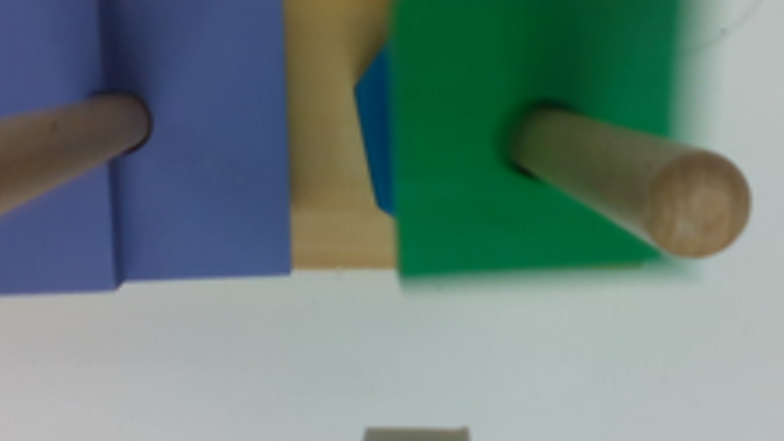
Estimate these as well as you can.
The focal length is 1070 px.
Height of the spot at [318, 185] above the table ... 2 centimetres
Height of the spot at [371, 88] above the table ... 5 centimetres
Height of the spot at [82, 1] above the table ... 6 centimetres
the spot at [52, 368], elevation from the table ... 0 centimetres
